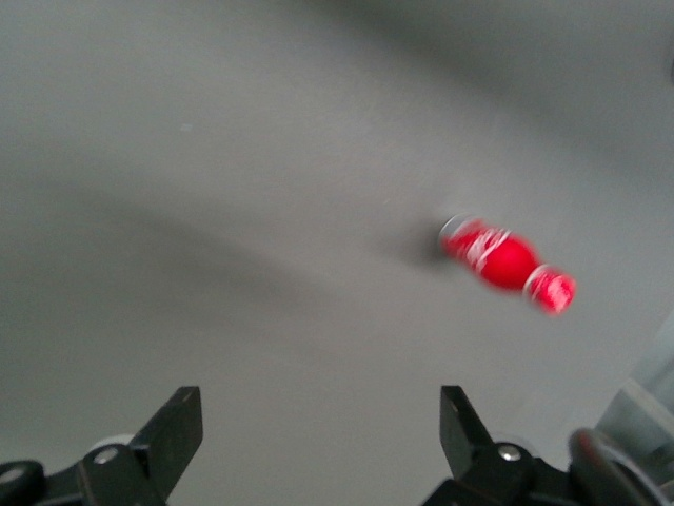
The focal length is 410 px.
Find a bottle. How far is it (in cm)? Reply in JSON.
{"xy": [501, 257], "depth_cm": 34.0}
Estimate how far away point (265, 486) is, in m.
0.510
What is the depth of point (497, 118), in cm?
43.7
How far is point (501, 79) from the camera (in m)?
0.427
